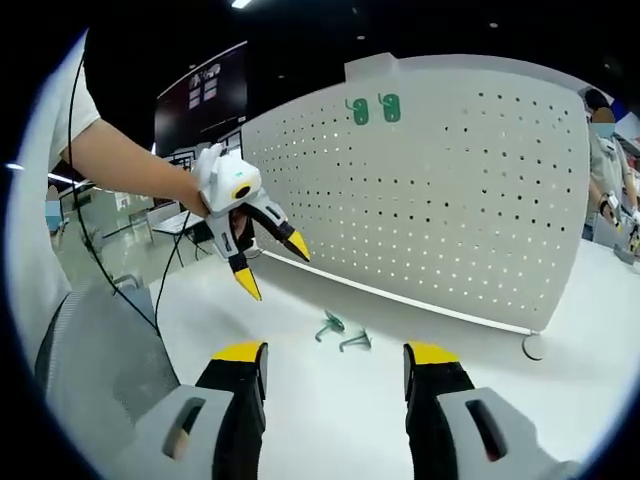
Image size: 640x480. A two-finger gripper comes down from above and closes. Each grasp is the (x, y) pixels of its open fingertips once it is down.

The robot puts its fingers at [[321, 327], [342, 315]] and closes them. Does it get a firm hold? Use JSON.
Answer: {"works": true}

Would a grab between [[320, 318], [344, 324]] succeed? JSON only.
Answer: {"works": false, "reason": "slips"}

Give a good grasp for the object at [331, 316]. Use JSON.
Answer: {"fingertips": [[321, 317], [348, 330]]}

